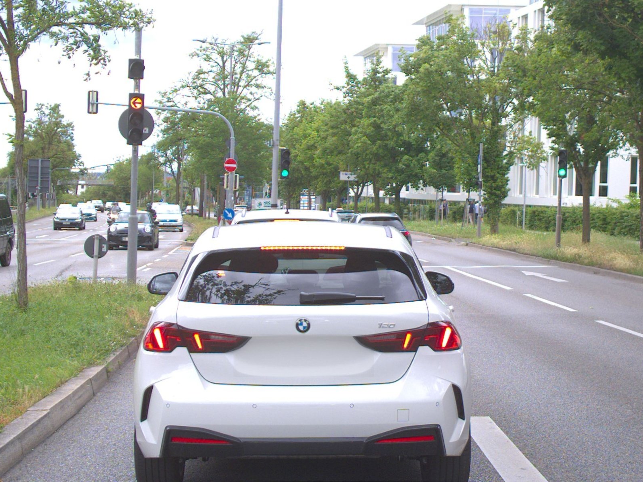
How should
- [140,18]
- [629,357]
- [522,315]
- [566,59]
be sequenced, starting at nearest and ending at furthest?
[629,357] < [140,18] < [522,315] < [566,59]

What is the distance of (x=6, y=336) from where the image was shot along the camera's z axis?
46.1 feet

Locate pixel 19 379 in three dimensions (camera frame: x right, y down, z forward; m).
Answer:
(-2.30, 1.05, 10.54)

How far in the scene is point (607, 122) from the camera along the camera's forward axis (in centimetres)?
4554

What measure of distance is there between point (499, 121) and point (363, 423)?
2483 inches

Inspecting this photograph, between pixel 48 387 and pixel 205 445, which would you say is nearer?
pixel 205 445

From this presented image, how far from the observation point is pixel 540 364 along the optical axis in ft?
46.7

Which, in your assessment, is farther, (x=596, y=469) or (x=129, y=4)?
(x=129, y=4)

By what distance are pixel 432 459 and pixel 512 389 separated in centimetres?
547

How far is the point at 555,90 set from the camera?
3933cm

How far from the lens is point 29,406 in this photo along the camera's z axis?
969cm

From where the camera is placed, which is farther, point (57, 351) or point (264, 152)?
point (264, 152)

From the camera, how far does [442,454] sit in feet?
22.5

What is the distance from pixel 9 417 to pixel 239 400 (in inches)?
114

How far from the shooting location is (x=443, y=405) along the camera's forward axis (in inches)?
268

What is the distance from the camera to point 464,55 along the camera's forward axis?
6203cm

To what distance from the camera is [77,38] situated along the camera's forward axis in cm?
1699

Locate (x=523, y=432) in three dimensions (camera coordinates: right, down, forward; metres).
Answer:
(1.42, 1.34, 9.68)

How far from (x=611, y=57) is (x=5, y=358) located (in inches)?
980

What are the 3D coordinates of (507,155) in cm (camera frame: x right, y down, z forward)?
(885, -406, 6551)

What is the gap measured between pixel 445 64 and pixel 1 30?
48.5m

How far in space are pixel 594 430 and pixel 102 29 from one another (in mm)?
9145

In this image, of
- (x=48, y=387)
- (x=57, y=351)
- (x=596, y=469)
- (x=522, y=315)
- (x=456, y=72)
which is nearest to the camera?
(x=596, y=469)
